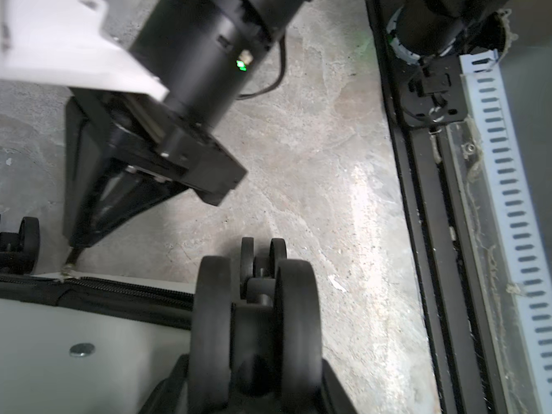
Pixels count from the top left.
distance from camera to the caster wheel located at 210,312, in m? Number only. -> 0.077
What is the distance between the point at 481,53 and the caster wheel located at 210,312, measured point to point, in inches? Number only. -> 16.1
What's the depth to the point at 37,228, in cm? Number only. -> 28.5
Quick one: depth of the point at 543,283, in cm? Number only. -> 30.9
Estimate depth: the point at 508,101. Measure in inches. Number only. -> 13.1
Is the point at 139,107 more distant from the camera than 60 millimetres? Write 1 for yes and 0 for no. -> 1
